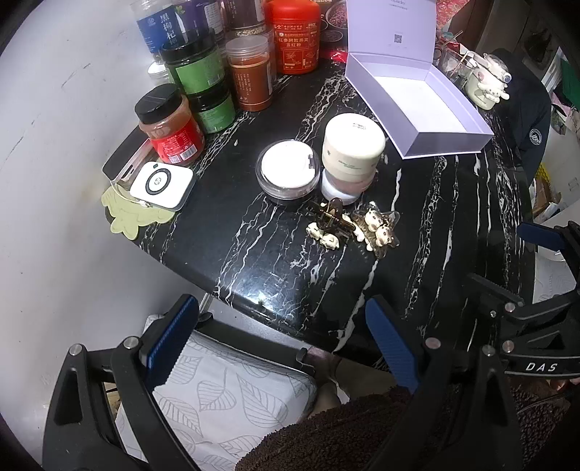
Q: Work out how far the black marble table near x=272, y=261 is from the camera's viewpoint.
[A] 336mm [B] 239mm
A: B
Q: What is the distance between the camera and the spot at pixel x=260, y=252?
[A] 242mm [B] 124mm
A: A
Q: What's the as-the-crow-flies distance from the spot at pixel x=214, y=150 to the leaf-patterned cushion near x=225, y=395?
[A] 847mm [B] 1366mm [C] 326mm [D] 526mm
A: D
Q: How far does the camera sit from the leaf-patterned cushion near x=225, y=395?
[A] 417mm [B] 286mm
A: A
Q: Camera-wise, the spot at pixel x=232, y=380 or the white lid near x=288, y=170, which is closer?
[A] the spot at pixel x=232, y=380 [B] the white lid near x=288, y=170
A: B
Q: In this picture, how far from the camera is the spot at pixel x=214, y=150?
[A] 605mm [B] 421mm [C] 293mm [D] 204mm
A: C
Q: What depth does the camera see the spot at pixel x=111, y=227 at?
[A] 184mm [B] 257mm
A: B
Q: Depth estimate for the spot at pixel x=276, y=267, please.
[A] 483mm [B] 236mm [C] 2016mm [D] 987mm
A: B
